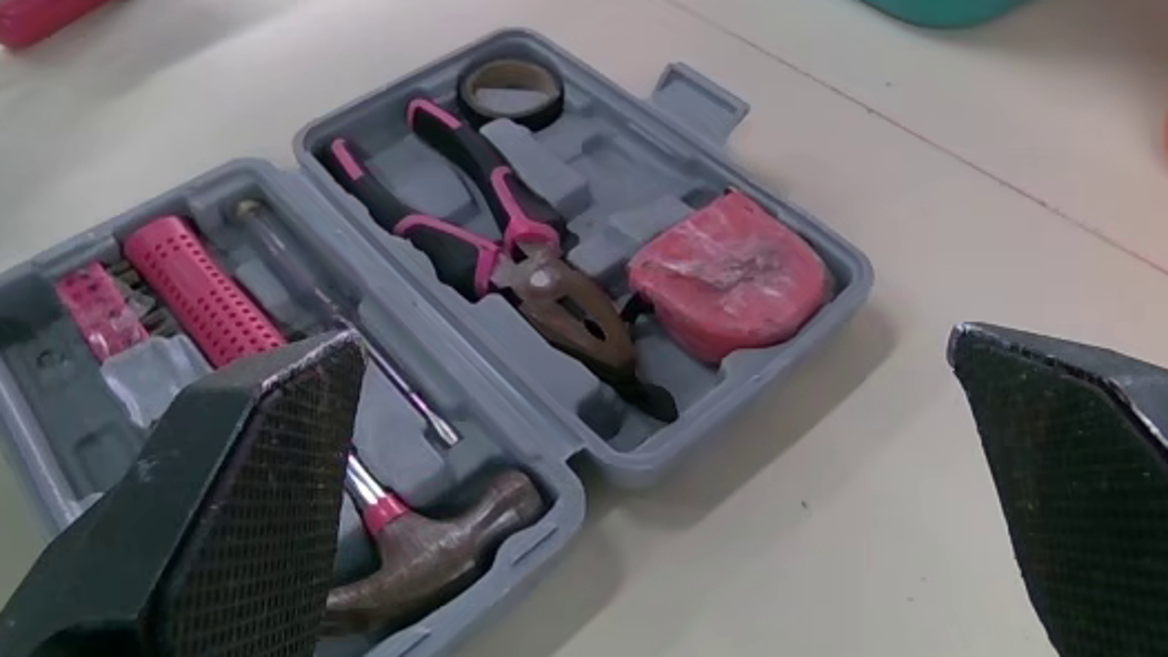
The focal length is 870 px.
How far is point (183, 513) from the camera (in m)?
0.062
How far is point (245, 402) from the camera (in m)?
0.074
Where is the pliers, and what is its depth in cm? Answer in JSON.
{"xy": [525, 265], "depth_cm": 29.8}
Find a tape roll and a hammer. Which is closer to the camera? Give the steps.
Tape roll: at (520, 92), depth ≈ 37.1 cm
Hammer: at (431, 558), depth ≈ 22.7 cm
Comparison: 22.7 < 37.1
Answer: hammer
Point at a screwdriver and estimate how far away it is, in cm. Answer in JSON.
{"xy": [36, 9], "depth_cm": 41.7}
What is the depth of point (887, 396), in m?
0.277
